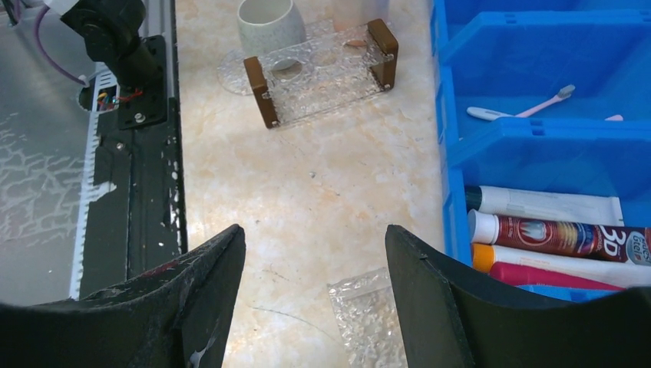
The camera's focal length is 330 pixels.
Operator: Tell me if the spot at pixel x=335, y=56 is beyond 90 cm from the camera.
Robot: No.
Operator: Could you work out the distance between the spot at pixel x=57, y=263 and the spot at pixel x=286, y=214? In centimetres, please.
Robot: 27.5 cm.
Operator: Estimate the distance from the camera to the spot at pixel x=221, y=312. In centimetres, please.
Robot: 11.3 cm.
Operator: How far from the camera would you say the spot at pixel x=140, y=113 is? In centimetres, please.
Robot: 48.2 cm.
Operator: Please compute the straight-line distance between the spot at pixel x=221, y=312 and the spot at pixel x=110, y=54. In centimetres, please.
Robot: 46.5 cm.
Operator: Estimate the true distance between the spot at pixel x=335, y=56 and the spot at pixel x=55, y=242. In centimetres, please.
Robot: 41.5 cm.
